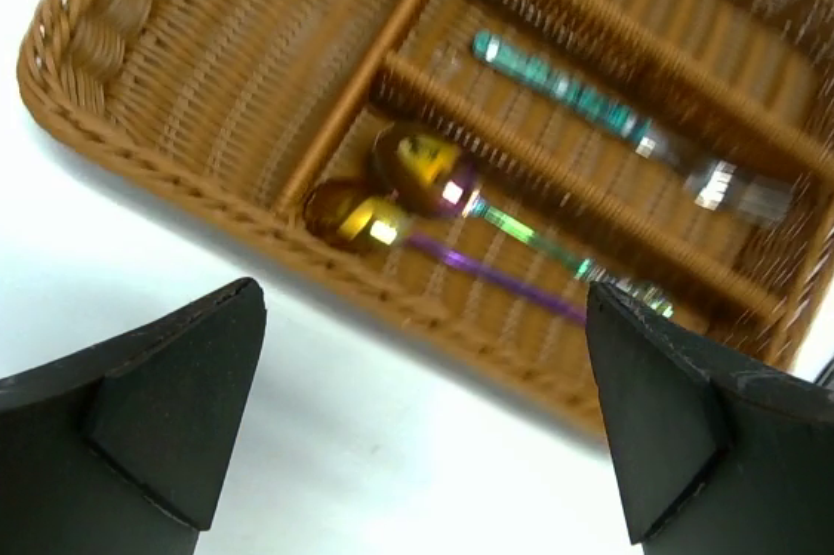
(1) From the camera's view, which side of the gripper is the gold-bowled spoon at pixel <351, 218> not on, right or left?
Solution: Right
(2) A tight bounding box around the green-handled fork at pixel <616, 120> must grow to also include the gold-bowled spoon at pixel <351, 218>. Which side edge has to be pushed outward, the left or right one?
Solution: Left
(3) Suppose the picture is rotated 360 degrees. Which side of the gripper would the green-handled fork at pixel <616, 120> then be on, left or right?
Solution: Right
